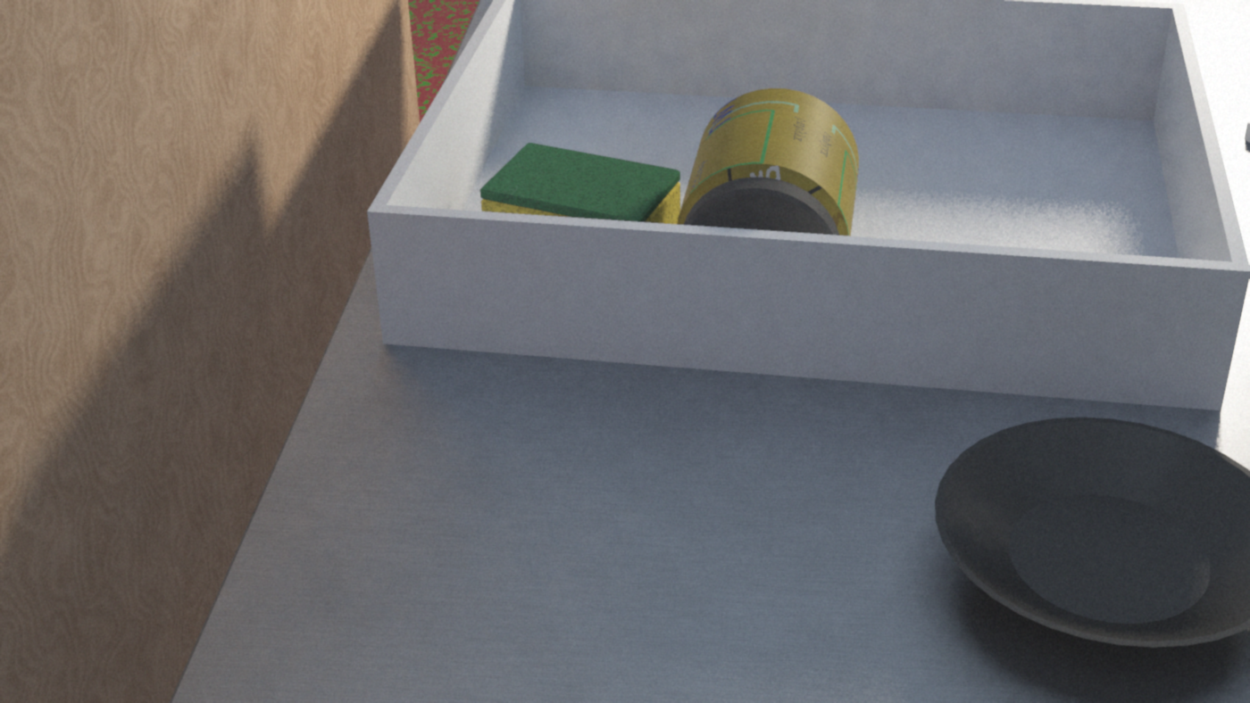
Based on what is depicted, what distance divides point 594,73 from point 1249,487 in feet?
1.68

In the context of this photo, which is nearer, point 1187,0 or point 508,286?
point 508,286

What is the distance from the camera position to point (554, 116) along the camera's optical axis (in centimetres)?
104.7

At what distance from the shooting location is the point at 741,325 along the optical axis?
806 mm

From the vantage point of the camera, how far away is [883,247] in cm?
77.0

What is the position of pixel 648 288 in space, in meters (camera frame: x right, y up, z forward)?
(0.011, 0.030, 0.803)

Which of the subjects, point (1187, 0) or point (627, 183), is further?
point (1187, 0)

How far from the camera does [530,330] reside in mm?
828

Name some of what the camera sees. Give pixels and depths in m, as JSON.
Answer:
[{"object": "plate", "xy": [1104, 530], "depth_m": 0.713}]

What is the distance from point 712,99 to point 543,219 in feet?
0.97

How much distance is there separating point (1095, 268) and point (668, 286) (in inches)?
7.61

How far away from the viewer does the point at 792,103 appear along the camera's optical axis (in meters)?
0.86

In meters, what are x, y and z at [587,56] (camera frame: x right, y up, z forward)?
(-0.023, 0.184, 1.065)

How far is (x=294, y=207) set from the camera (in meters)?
1.10

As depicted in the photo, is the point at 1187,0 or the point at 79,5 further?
the point at 1187,0

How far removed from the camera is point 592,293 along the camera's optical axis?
81.0cm

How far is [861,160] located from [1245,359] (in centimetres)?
26.1

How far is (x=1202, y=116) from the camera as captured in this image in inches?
34.25
